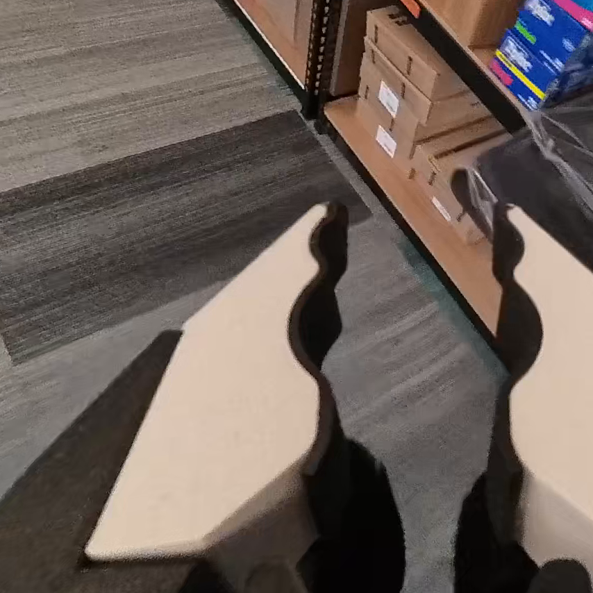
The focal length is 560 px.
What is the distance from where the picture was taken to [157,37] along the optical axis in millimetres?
1887

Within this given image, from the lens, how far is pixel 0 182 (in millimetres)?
1590

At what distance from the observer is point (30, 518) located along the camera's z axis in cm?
7.6

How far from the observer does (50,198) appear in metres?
1.574

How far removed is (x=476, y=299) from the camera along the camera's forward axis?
138.3 centimetres

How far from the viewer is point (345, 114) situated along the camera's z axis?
1.655m

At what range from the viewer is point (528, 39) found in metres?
0.876

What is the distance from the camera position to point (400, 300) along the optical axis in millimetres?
1473
